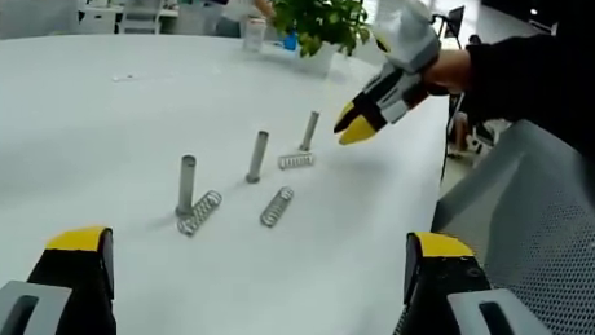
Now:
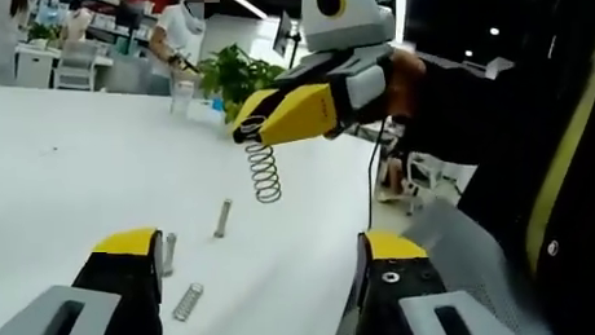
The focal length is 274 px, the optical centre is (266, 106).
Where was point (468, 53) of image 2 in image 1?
[533, 12]
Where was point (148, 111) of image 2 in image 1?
[220, 49]
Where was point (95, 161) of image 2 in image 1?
[172, 85]
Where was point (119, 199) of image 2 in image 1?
[200, 115]
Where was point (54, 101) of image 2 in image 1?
[119, 44]
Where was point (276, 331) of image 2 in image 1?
[365, 241]
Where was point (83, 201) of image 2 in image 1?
[162, 116]
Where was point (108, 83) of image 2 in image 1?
[174, 31]
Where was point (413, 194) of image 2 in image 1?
[477, 150]
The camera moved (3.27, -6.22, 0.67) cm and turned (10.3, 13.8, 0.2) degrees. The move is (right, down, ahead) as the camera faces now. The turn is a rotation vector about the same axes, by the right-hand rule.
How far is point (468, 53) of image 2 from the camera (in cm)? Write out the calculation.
In image 1: (533, 12)
Lens distortion: too large to triangulate
Depth ≈ 439.6 cm
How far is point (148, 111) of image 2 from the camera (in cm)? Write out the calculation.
In image 1: (220, 49)
Lens distortion: too large to triangulate
Depth ≈ 104.6 cm
